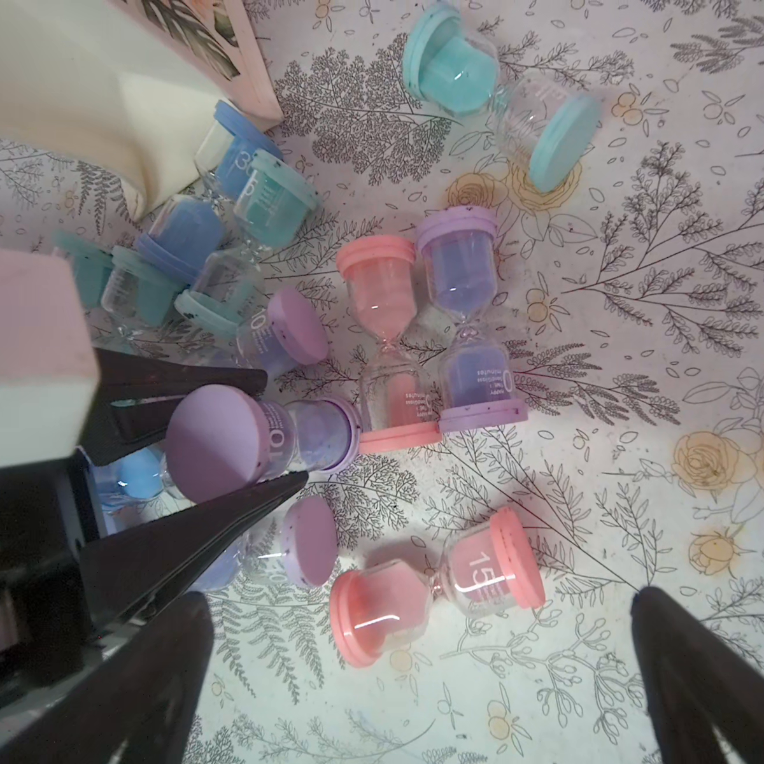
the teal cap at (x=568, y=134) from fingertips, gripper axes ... right: 0.07m, then up: 0.09m, then forward: 0.16m
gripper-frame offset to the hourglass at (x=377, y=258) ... left: 0.02m, then up: 0.04m, then forward: 0.16m
